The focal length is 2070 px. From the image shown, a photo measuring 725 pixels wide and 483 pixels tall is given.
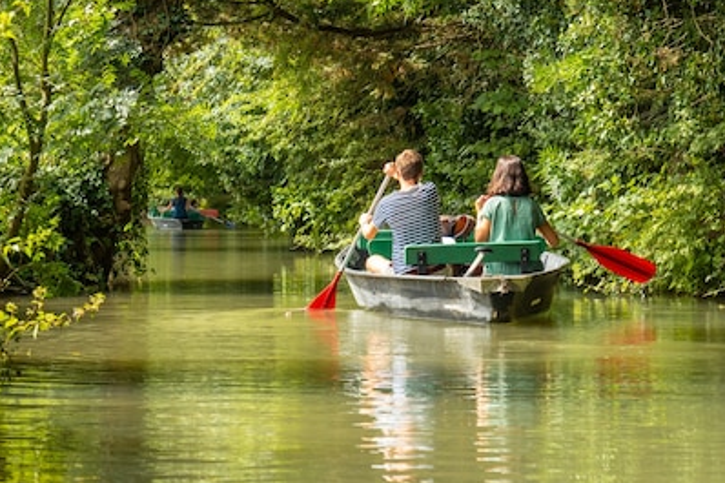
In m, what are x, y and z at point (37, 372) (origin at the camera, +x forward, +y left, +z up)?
(15.30, 2.41, -0.97)

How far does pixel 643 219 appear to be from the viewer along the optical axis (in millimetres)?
26266

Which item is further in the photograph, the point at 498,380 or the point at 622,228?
the point at 622,228

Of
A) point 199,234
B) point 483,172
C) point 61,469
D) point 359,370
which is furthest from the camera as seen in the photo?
point 199,234

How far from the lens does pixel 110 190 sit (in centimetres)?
2814

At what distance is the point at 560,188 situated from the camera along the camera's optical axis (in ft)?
93.2

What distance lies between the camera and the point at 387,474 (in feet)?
32.8

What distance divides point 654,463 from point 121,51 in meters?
15.0

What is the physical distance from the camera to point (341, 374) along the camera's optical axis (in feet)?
50.3

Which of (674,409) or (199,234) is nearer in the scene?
(674,409)

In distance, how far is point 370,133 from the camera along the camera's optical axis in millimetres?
36432

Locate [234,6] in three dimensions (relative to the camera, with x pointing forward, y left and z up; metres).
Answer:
(30.55, 1.90, 3.48)

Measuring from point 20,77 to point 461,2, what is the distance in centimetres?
1715

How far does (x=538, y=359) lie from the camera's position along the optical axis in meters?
16.7

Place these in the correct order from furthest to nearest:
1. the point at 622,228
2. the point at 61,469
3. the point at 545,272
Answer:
the point at 622,228
the point at 545,272
the point at 61,469

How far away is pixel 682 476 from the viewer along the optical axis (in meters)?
9.99

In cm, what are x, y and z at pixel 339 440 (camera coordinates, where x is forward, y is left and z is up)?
(1135, 13, -109)

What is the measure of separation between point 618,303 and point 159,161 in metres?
8.61

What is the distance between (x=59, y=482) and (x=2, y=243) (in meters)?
5.10

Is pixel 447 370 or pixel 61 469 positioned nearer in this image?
pixel 61 469

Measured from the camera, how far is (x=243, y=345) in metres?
18.2

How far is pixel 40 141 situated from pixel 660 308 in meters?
10.2

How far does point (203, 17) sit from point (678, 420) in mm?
18860
